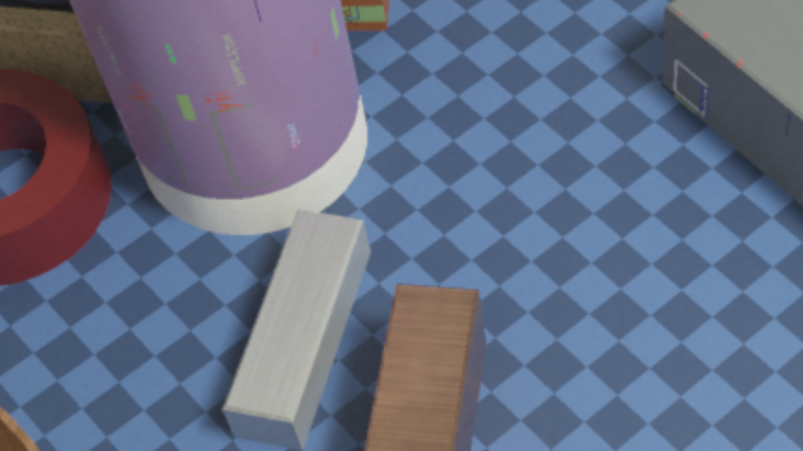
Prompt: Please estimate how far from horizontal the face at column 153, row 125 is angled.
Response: 90°

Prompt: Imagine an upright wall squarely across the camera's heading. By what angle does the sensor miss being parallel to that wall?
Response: 54°

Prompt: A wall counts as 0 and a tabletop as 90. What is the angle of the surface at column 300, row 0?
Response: 0°

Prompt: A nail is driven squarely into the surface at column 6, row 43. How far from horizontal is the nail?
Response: 0°

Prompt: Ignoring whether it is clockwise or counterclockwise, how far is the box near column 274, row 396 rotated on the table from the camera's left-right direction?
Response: 74°

